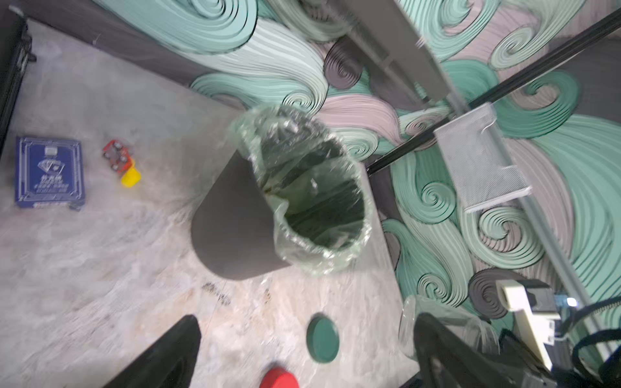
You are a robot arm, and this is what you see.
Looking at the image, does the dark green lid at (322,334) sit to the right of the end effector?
Yep
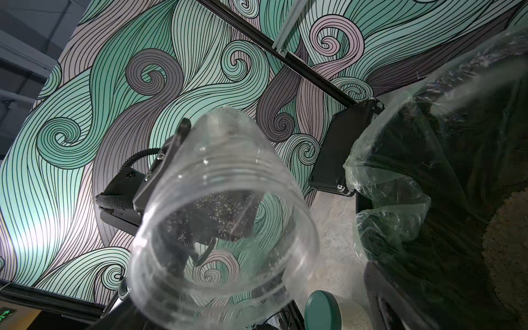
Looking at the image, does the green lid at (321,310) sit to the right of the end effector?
Yep
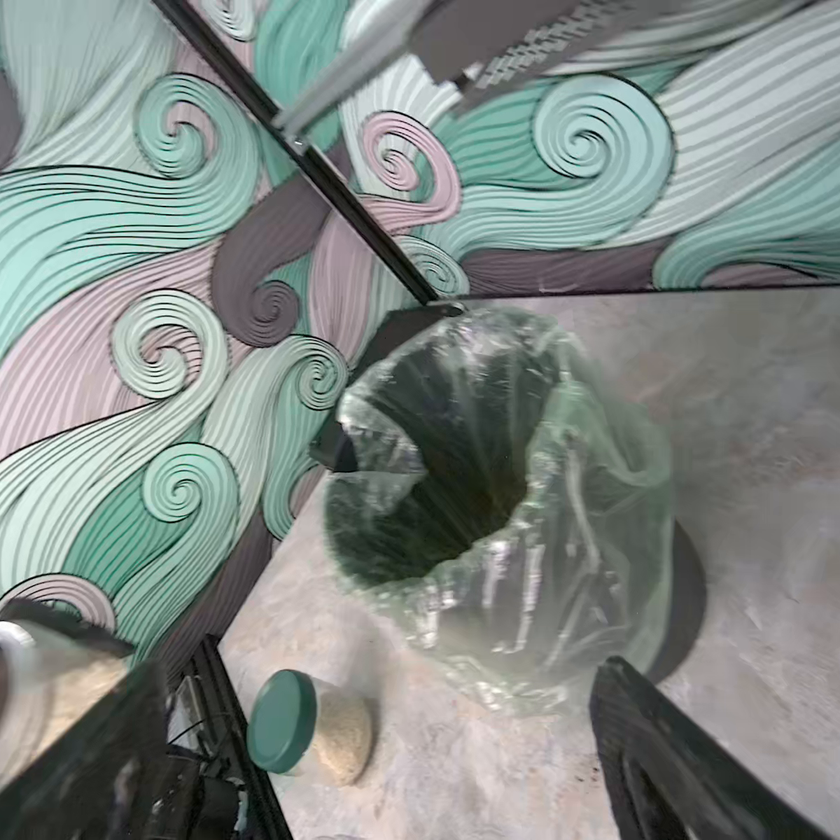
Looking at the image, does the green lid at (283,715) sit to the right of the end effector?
Nope
